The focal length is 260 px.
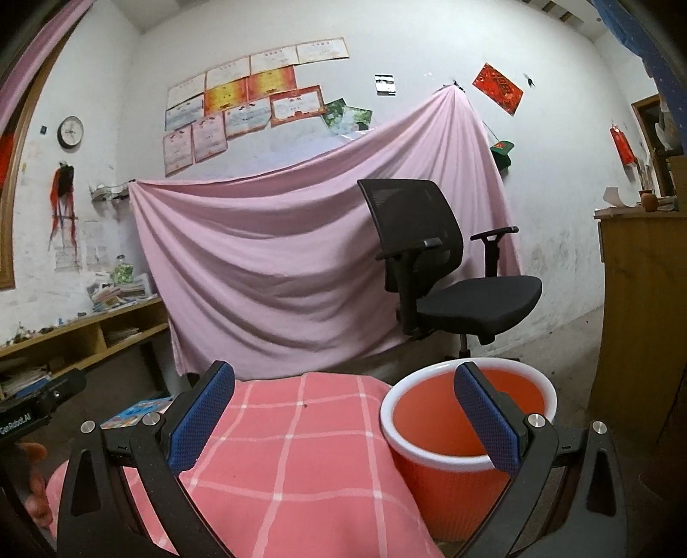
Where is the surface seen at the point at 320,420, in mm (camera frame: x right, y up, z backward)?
(-28, -194, -348)

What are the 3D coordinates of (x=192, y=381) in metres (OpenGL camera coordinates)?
(-0.814, -0.523, -1.222)

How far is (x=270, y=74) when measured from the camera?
1085mm

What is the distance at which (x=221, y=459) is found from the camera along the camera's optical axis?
10.35 inches

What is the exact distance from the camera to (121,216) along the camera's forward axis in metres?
1.146

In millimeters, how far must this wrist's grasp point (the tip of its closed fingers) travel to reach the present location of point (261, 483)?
224

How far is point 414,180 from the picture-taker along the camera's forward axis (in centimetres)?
109.0

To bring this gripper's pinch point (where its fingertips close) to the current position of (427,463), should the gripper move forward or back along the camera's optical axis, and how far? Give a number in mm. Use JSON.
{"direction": "forward", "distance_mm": 112}

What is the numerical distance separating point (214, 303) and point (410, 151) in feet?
3.879

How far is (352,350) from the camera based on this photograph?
1.187 metres

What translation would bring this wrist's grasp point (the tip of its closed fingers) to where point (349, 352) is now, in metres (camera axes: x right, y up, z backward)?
(0.041, -0.265, -1.058)

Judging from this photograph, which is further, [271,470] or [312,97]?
[312,97]

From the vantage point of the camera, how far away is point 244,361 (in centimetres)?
114.6

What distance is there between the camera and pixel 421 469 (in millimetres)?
255

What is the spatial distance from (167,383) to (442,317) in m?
1.541

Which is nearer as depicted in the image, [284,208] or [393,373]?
[284,208]

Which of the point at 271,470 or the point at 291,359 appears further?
the point at 291,359

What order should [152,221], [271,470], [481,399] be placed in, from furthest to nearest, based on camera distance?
[152,221]
[271,470]
[481,399]

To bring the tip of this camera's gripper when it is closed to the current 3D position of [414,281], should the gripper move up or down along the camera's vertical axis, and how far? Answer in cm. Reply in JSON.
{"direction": "up", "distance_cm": 5.3}

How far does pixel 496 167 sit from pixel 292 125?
1.052 meters

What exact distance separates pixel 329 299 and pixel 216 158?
0.935 metres

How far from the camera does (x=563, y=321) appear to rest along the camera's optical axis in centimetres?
127.1

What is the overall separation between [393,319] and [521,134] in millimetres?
1396

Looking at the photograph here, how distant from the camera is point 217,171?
1147mm

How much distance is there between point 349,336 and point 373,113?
1116mm

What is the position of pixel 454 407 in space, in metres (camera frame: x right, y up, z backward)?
(0.221, -0.233, -0.439)

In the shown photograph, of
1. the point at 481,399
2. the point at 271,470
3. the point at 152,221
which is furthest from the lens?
the point at 152,221
